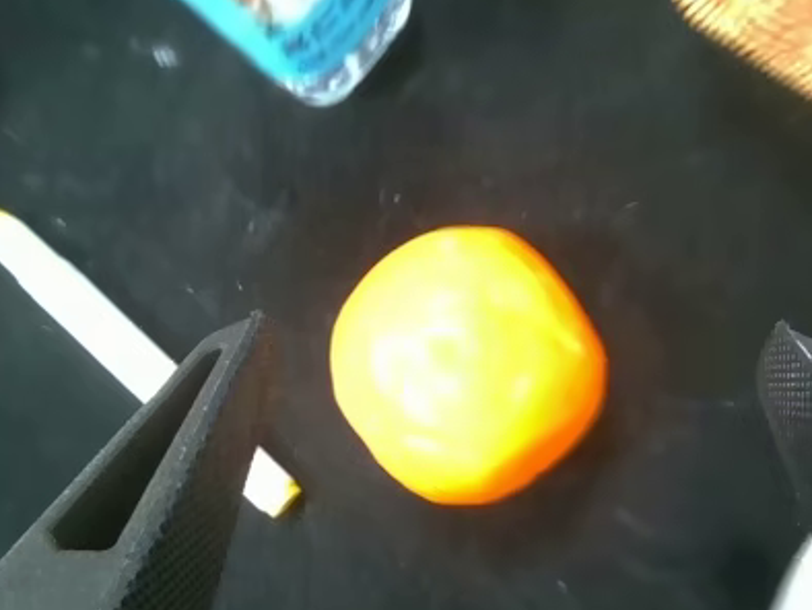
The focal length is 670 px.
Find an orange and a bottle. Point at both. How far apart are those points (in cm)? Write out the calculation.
Orange: pixel (466, 359), depth ~ 15.9 cm
Bottle: pixel (316, 40), depth ~ 18.9 cm
Offset in the image plane ~ 10.1 cm
Depth offset = 18.9 - 15.9 = 3.0 cm
Straight-line distance = sqrt(offset in the image plane**2 + depth offset**2) = sqrt(10.1**2 + 3.0**2) = 10.5 cm
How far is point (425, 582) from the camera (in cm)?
23.3
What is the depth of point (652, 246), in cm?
21.7
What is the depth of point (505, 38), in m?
0.221
